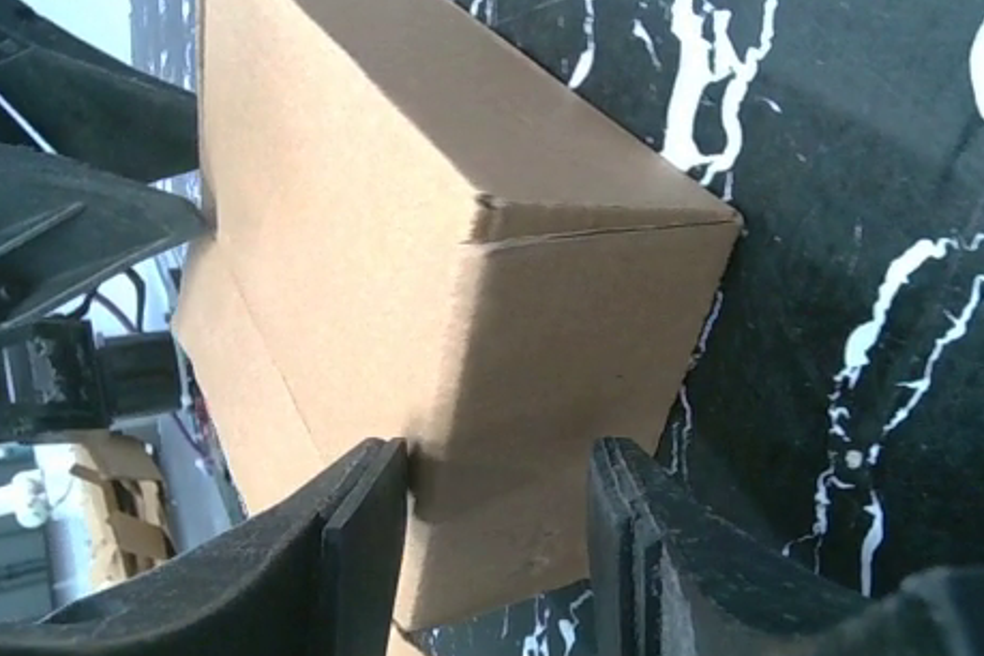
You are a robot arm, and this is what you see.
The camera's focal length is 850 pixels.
Input: What lateral offset do the fingertips have to make up to be aligned with the box @ (455,264)?
Output: 0.004m to the left
Input: Along the direction of approach, how far does the box @ (455,264) lie ahead of the tips?
Output: 0.008m
